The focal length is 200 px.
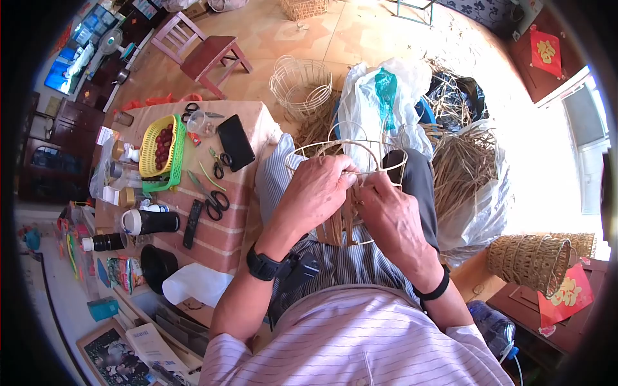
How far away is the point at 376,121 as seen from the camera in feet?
2.335

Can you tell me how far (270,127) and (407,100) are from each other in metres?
0.572

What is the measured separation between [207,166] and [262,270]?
415mm

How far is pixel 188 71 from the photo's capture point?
75.5cm

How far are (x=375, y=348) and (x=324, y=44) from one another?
1370 millimetres

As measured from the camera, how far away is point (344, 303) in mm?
285

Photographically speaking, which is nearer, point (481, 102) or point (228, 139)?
point (228, 139)

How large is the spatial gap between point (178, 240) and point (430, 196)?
0.728 metres

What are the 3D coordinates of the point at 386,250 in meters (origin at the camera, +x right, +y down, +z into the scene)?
(0.105, 0.076, 0.262)

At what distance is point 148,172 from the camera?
484 mm

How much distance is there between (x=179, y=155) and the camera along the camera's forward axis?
50.6cm

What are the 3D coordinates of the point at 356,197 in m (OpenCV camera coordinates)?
(0.070, 0.000, 0.320)

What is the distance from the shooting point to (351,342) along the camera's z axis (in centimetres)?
21.1

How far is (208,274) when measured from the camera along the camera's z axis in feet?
1.547

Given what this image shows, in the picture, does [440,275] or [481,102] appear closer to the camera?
[440,275]

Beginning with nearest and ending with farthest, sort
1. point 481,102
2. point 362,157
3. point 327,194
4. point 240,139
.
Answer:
1. point 327,194
2. point 240,139
3. point 362,157
4. point 481,102

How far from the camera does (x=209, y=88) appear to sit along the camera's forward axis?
2.875 ft

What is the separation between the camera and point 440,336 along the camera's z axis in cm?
20.1

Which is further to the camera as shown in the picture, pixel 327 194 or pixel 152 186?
pixel 152 186

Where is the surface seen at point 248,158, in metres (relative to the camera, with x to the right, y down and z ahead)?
(-0.168, -0.103, 0.486)

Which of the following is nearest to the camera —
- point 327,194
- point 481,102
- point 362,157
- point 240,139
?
point 327,194

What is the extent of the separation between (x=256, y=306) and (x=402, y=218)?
243 millimetres

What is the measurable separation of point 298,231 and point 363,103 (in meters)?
0.617
